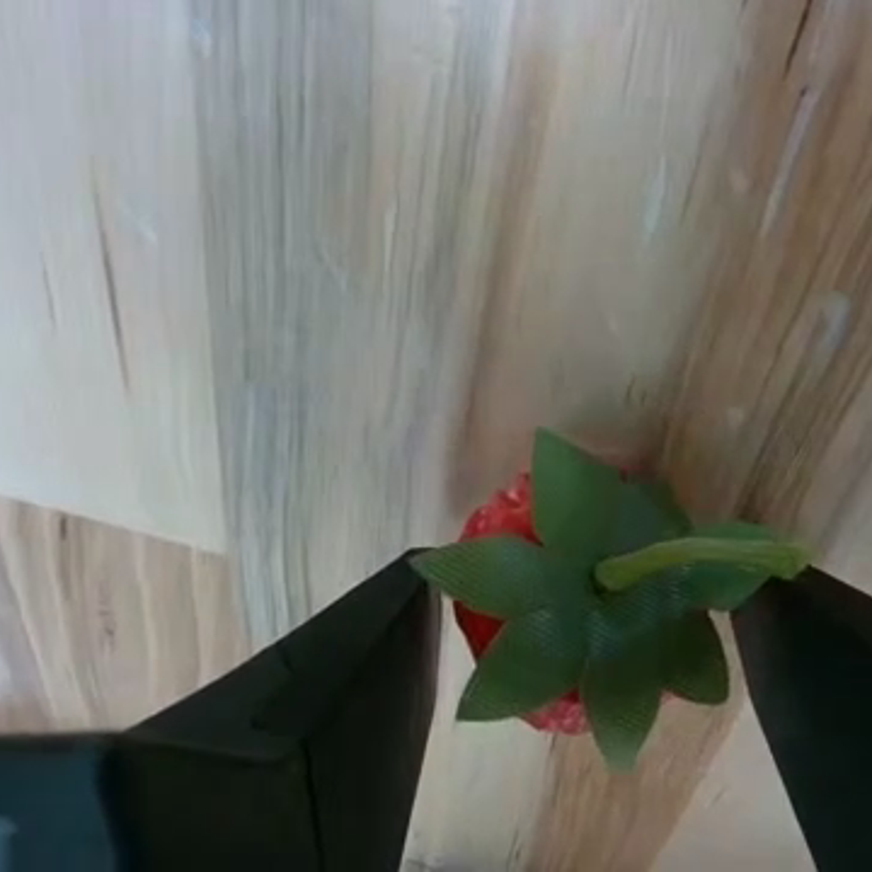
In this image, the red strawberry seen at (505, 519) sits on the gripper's left.
